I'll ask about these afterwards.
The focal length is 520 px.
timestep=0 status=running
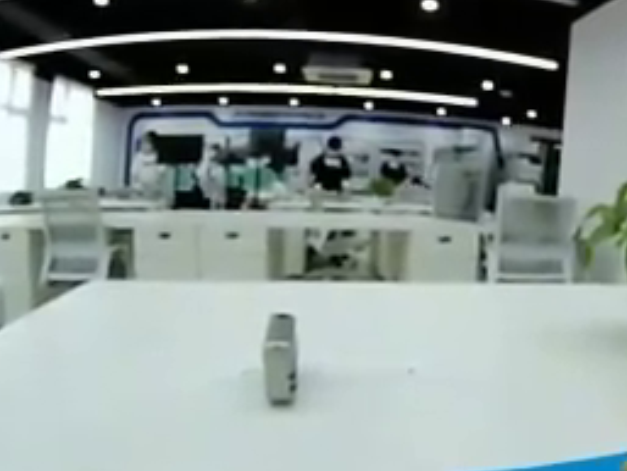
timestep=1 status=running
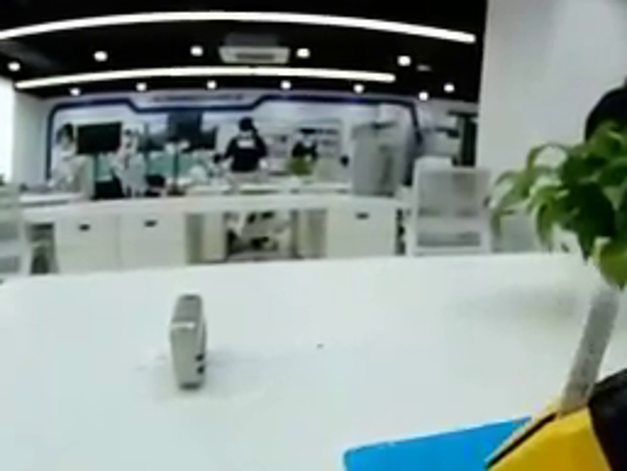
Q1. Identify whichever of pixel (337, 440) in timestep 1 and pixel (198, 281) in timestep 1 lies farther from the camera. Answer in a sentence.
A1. Between pixel (337, 440) in timestep 1 and pixel (198, 281) in timestep 1, the object deeper in the scene is pixel (198, 281) in timestep 1.

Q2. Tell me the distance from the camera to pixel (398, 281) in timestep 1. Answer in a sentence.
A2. The estimated depth of pixel (398, 281) in timestep 1 from the camera is 96 cm.

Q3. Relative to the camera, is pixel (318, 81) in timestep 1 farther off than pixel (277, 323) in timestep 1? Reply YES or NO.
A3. YES

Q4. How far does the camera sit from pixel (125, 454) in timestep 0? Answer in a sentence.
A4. The distance from the camera to pixel (125, 454) in timestep 0 is 41 cm.

